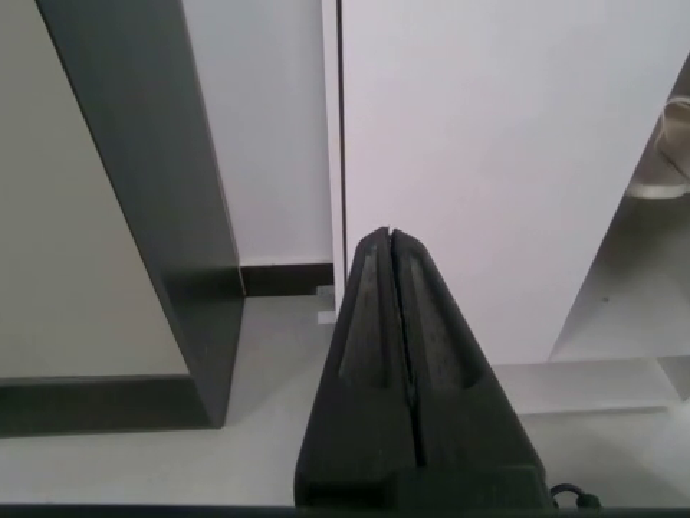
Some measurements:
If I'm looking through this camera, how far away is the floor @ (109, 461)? about 64.1 cm
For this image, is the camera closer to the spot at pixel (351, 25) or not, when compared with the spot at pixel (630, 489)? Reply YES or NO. YES
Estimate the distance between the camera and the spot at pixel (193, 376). about 58.1 cm
